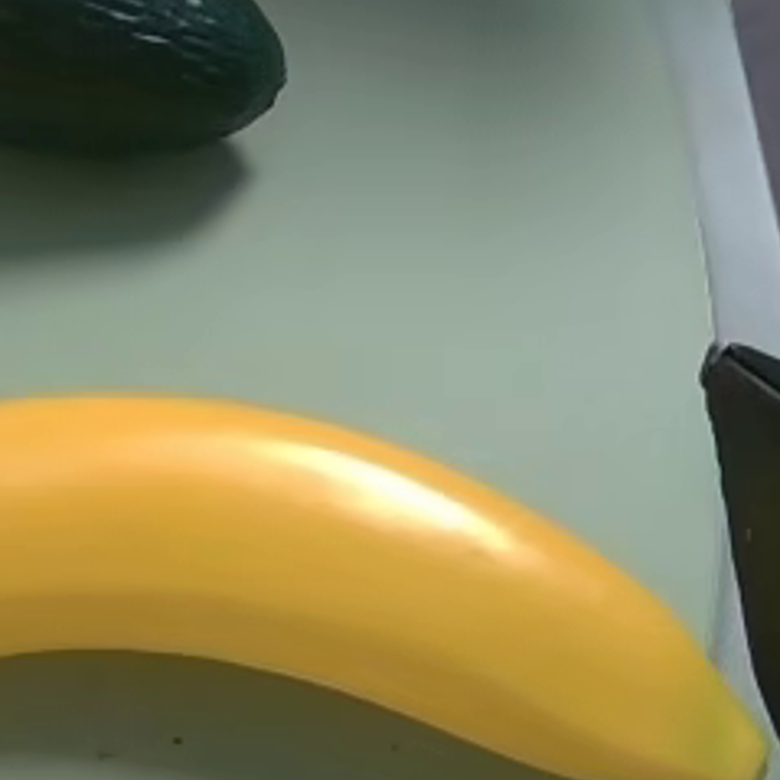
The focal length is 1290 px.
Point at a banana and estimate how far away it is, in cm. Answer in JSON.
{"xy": [305, 576], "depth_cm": 16.5}
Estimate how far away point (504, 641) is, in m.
0.163
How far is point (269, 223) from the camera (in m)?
0.248
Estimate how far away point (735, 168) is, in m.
0.264
